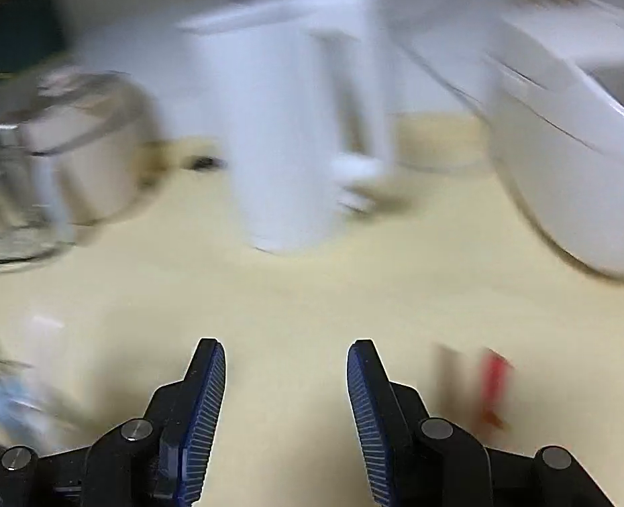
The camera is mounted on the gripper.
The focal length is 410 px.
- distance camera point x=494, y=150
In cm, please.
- roughly 52.2 cm
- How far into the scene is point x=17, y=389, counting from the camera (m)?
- roughly 0.185 m
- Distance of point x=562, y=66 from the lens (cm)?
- roughly 25.1 cm
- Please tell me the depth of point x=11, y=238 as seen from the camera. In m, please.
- roughly 0.496 m
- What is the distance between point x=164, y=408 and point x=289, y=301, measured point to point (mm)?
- roughly 284 mm
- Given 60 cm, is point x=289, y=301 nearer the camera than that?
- yes
